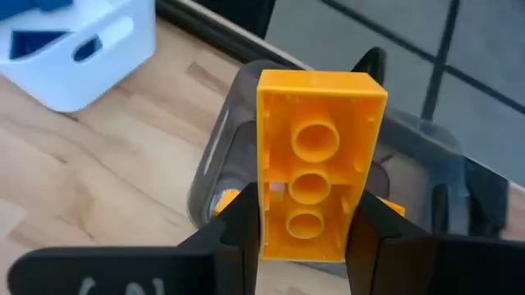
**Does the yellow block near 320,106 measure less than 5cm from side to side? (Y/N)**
Y

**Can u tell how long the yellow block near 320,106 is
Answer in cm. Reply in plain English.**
In real life, the yellow block near 320,106 is about 6.4cm long.

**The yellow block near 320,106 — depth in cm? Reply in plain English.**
The distance from the camera to the yellow block near 320,106 comes out to 7.3cm.

